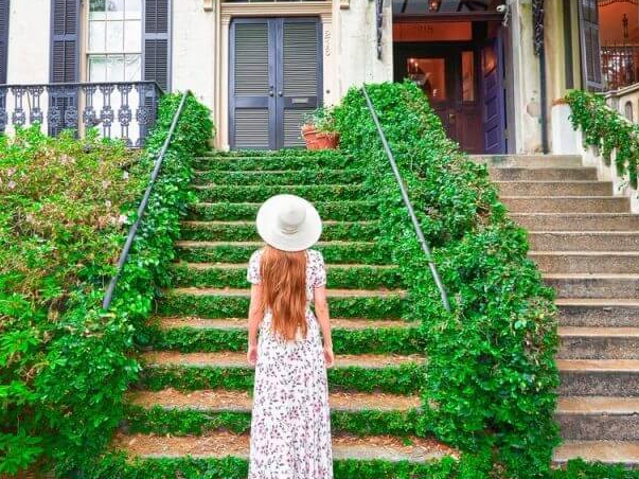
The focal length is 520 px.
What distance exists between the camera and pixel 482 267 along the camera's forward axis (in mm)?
3769

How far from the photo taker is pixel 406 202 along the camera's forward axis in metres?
4.86

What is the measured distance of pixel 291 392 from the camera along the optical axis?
281 cm

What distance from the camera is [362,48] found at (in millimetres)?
8775

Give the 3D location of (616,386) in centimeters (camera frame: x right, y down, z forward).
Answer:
(213, 105, 413)

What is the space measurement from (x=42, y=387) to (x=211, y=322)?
160 cm

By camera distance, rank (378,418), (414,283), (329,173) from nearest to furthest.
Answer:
1. (378,418)
2. (414,283)
3. (329,173)

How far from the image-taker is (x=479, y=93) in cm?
1016

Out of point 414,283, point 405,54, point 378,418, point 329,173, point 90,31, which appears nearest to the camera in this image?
point 378,418

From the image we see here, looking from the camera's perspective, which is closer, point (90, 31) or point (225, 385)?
point (225, 385)

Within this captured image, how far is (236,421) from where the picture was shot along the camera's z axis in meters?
3.55

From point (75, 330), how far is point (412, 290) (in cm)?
263

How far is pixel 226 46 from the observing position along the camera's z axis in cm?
896

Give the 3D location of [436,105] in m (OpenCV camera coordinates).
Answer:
(2.26, -2.67, 10.44)

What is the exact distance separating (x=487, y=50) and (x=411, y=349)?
7.37 metres

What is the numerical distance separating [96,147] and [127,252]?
2687 millimetres

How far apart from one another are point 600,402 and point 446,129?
7224 millimetres

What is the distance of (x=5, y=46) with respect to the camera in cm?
822

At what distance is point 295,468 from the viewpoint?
2843mm

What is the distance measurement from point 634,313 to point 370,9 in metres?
6.30

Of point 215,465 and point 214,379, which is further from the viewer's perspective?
point 214,379

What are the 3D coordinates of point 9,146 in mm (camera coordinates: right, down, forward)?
(-3418, -1018, 5339)

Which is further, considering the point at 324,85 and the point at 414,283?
the point at 324,85
